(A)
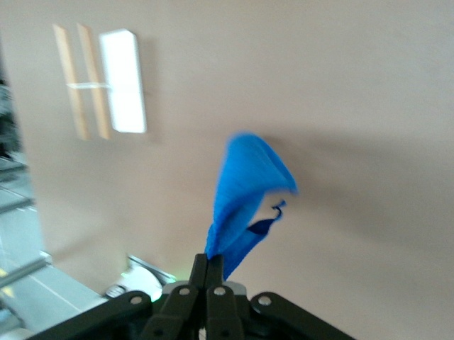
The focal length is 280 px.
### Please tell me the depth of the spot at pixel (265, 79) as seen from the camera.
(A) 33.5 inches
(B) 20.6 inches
B

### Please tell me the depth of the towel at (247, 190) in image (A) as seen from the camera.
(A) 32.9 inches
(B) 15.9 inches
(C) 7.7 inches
C

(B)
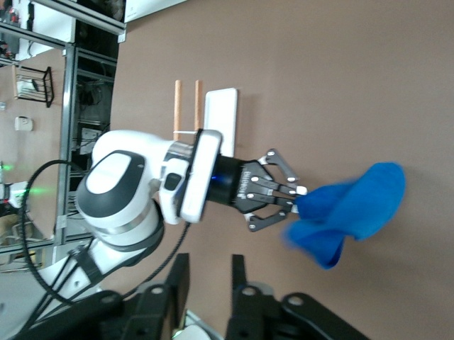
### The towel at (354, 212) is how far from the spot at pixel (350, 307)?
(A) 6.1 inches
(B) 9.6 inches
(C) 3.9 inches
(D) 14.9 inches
B

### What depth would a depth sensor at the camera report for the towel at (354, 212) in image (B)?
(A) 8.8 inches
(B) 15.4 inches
B

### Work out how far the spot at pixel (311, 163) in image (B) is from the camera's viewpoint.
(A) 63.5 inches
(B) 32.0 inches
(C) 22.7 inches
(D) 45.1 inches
C

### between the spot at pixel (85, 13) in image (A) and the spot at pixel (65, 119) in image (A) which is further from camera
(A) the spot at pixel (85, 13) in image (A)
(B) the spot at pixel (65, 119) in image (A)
B

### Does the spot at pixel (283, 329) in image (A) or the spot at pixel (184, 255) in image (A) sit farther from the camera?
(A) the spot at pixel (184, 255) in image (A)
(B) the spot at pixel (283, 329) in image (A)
A

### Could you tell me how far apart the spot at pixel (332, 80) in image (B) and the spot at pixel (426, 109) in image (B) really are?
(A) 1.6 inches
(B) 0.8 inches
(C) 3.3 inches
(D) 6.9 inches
D

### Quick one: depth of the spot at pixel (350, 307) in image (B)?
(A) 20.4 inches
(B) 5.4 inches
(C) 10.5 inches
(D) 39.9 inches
A

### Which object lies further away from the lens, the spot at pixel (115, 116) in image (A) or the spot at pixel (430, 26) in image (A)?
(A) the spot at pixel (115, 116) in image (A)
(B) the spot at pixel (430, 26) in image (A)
A

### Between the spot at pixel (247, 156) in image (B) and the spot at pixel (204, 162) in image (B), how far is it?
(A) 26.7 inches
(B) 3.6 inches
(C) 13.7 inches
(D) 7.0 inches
C

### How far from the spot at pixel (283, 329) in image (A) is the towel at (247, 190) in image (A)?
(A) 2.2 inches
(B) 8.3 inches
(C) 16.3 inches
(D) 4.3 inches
D

